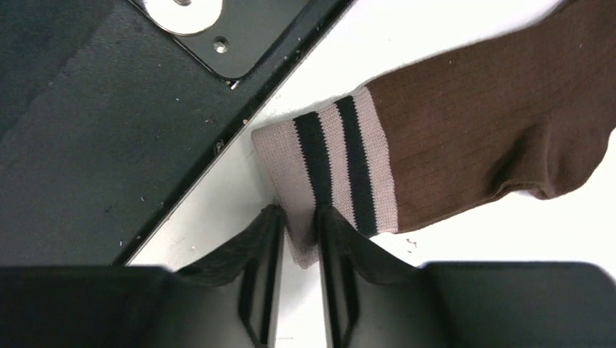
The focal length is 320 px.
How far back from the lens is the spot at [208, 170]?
Maybe 5.5 inches.
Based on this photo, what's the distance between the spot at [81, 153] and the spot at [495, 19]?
Around 7.7 inches, point to point.
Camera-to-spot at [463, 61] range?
It's roughly 5.9 inches from the lens.
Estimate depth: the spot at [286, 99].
About 5.5 inches.
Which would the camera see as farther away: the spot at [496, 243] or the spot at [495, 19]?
The spot at [496, 243] is the more distant one.
